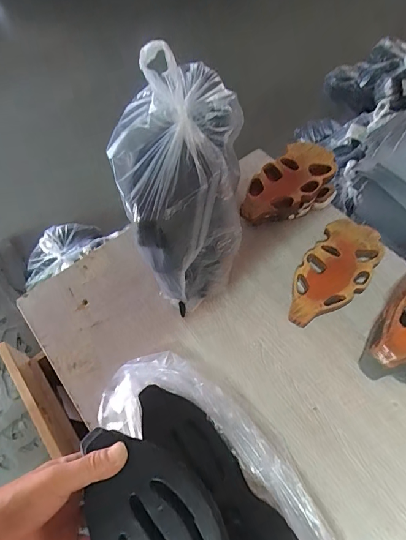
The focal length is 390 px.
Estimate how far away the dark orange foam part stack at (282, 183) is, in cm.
72.2
